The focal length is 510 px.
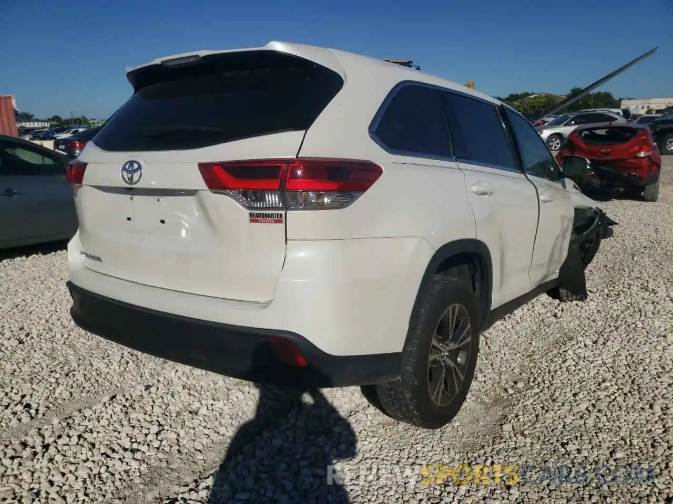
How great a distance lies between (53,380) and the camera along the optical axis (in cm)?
311

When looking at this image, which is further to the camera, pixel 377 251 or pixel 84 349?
pixel 84 349

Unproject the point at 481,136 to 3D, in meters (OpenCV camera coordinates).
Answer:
(0.90, -0.72, 3.15)

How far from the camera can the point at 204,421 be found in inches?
107

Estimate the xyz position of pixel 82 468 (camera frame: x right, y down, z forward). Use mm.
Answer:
(-1158, 990, 2311)

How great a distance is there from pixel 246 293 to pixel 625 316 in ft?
12.0

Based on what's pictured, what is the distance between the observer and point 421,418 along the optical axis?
8.11 ft

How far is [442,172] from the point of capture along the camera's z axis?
8.14 feet

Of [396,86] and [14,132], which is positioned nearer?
[396,86]

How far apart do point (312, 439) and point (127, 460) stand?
882 millimetres

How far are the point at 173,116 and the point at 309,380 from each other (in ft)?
4.45

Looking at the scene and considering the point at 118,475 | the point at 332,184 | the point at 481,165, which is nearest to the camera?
the point at 332,184

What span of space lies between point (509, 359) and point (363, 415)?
52.2 inches

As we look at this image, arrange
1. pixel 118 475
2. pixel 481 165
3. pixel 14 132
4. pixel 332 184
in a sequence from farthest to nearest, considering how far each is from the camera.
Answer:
pixel 14 132
pixel 481 165
pixel 118 475
pixel 332 184

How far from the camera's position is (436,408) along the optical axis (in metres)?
2.52

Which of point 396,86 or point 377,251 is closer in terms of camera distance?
point 377,251

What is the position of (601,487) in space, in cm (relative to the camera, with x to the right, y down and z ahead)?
(118, 105, 226)

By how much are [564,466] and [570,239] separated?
2413 mm

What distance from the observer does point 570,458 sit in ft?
8.07

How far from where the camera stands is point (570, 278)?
450cm

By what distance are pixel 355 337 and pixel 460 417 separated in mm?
1172

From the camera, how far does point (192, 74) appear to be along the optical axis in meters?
2.47

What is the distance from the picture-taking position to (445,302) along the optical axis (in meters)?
2.41
